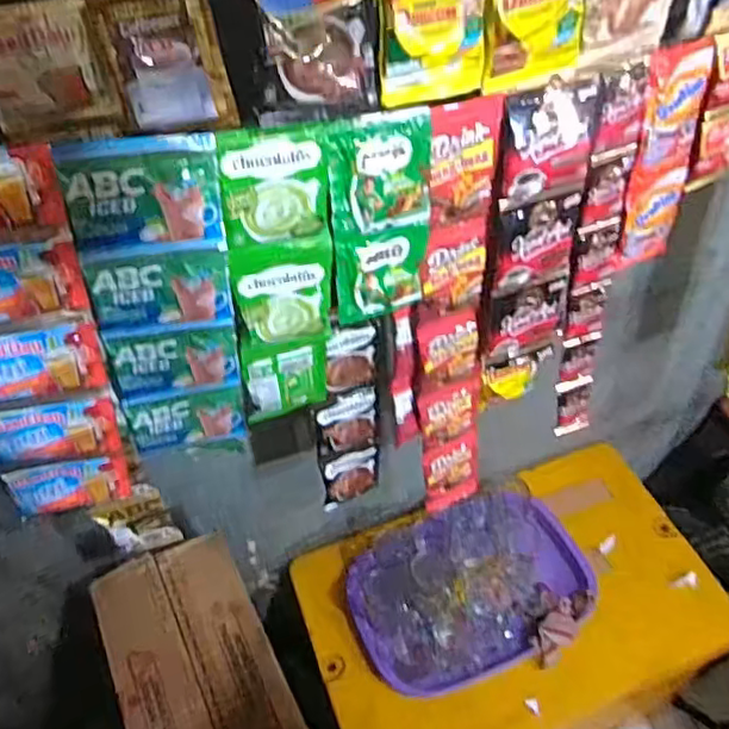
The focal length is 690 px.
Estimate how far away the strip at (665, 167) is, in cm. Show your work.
Endpoints: (685, 43), (645, 259)
Real size ≈ 22.4 cm
Apparent size = √((685 − 645)² + (259 − 43)²) = 220 px
Distance = focal length × real size / apparent size = 690 × 22.4 / 220 = 70.3 cm
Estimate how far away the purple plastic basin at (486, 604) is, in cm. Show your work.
Endpoints: (360, 642), (579, 549)
Real size ≈ 41.5 cm
Apparent size = √((579 − 360)² + (642 − 549)²) = 238 px
Distance = focal length × real size / apparent size = 690 × 41.5 / 238 = 120.3 cm
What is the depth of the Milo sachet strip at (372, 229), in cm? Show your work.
Endpoints: (375, 113), (387, 313)
Real size ≈ 18.2 cm
Apparent size = √((387 − 375)² + (313 − 113)²) = 200 px
Distance = focal length × real size / apparent size = 690 × 18.2 / 200 = 62.8 cm
